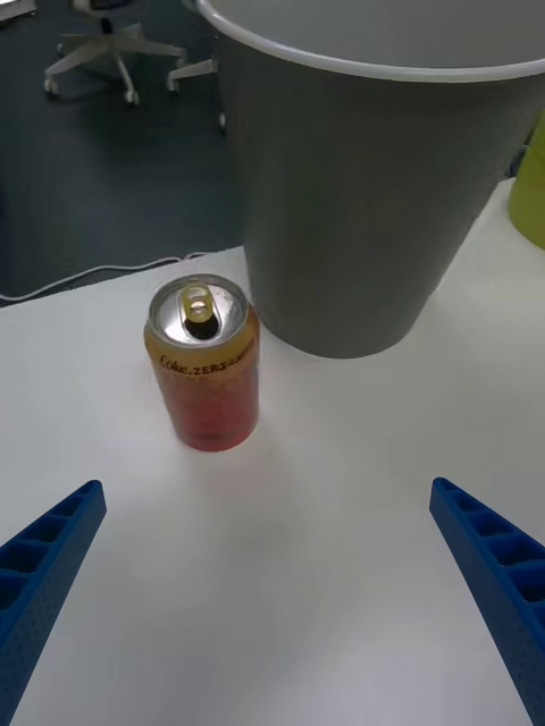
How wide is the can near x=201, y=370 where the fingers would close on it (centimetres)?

6.1 cm.

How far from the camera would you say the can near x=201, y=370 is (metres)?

0.235 m.

